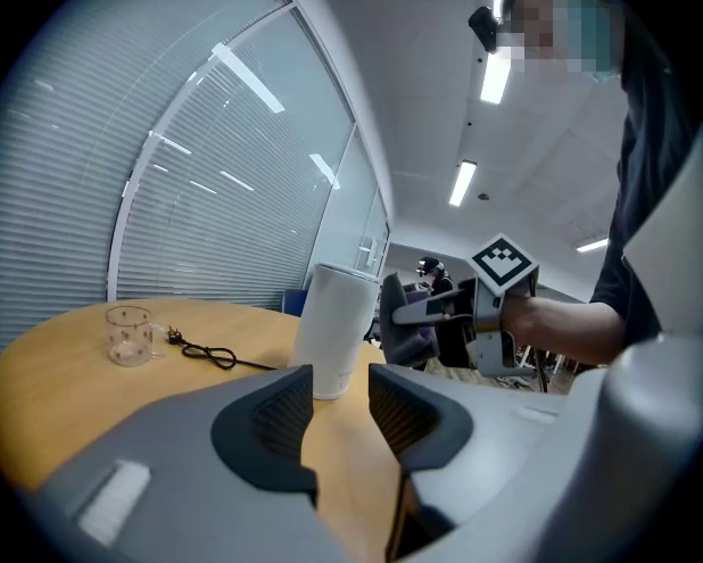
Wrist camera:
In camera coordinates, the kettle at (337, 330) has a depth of 292 mm.
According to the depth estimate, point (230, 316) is 520 mm from the camera.
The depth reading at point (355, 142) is 1416 mm.
